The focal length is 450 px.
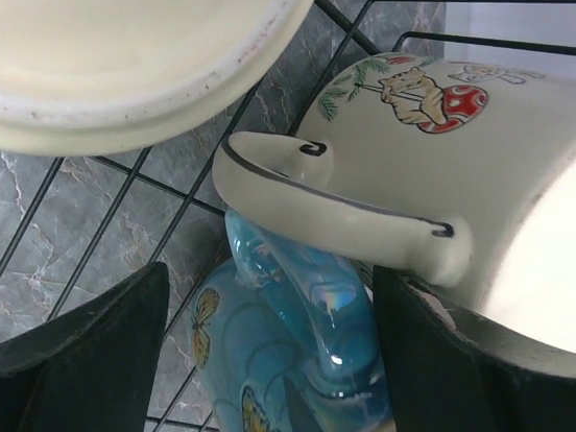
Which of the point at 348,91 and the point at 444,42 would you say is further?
the point at 444,42

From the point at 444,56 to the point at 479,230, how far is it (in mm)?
162

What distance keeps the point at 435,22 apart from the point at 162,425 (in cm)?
27.0

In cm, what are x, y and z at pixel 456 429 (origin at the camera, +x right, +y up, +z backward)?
(3.0, -3.8, -8.0)

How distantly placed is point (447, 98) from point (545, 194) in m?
0.05

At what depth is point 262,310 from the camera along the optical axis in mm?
163

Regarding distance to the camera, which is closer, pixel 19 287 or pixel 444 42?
pixel 19 287

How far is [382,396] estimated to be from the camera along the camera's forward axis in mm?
126

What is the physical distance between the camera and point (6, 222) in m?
0.18

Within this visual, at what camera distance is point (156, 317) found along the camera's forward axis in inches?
5.00

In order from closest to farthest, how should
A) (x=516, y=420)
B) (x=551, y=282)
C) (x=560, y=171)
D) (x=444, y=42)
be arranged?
(x=516, y=420) < (x=560, y=171) < (x=551, y=282) < (x=444, y=42)

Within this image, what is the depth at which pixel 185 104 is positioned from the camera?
0.08 m

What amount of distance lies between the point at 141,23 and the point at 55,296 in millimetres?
164

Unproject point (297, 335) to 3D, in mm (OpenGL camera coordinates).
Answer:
(3, -39, -146)

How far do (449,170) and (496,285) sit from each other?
0.110ft

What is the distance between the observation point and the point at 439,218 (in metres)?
0.12

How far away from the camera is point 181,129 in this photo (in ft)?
0.29

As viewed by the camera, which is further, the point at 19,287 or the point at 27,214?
the point at 19,287

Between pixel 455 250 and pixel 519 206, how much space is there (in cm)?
1.9

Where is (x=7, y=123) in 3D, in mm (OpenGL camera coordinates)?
(-45, 15, -71)

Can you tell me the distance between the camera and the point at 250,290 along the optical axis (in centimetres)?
17.1

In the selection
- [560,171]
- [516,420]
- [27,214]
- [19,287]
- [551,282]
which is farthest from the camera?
[19,287]

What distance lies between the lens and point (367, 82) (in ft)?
0.58
